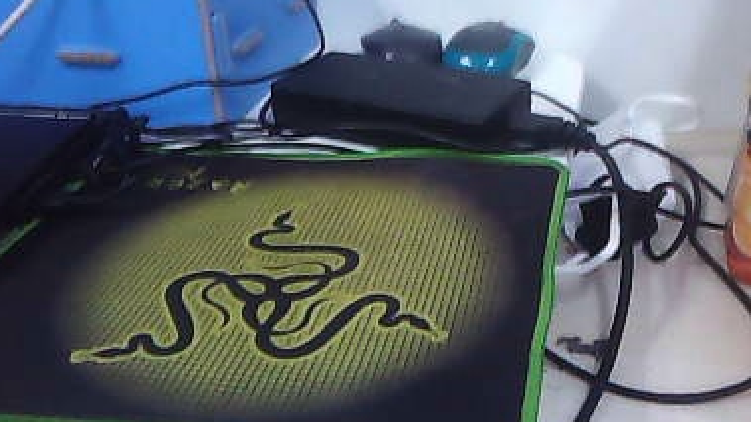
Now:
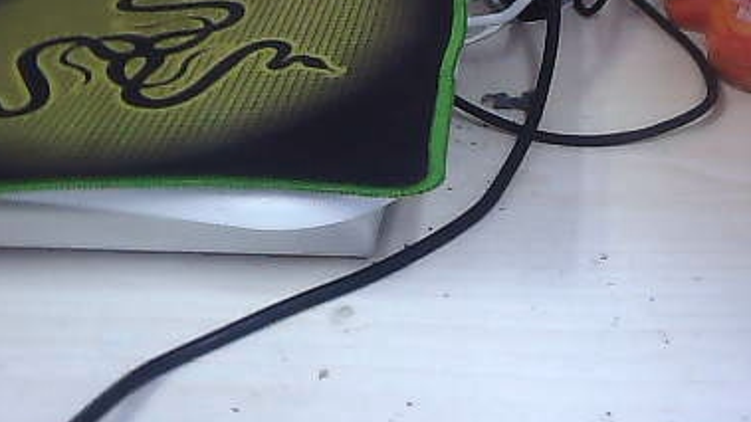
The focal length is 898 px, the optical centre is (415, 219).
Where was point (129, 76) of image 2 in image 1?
[261, 320]
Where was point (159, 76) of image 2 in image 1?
[287, 323]
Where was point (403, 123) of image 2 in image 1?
[497, 400]
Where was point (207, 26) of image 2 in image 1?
[327, 273]
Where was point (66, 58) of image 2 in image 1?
[207, 295]
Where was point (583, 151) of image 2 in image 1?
[649, 407]
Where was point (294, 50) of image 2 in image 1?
[402, 308]
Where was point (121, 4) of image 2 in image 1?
[253, 241]
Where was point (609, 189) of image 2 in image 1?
out of view
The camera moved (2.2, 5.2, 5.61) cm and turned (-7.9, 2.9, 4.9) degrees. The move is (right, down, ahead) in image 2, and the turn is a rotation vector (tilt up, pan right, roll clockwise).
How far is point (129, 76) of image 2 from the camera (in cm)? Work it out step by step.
In image 1: (261, 320)
Lens distortion: small
Corrected for the turn = (261, 320) rotated by (7.9, -2.9, -4.9) degrees = (219, 211)
Disparity in y = 211 - 76 = 135 px
Pixels from centre = 211 - 219 = -8 px
Depth = (focal length × move down - pixels from centre × move ahead) / disparity = (898 × 5.2 - (-8) × 5.61) / 135 = (4669.6 - (-44.88)) / 135 = 4714.48 / 135 = 34.9 cm
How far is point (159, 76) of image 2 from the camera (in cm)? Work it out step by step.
In image 1: (287, 323)
Lens distortion: small
Corrected for the turn = (287, 323) rotated by (7.9, -2.9, -4.9) degrees = (245, 212)
Disparity in y = 212 - 76 = 136 px
Pixels from centre = 212 - 219 = -7 px
Depth = (focal length × move down - pixels from centre × move ahead) / disparity = (898 × 5.2 - (-7) × 5.61) / 136 = (4669.6 - (-39.27)) / 136 = 4708.87 / 136 = 34.6 cm
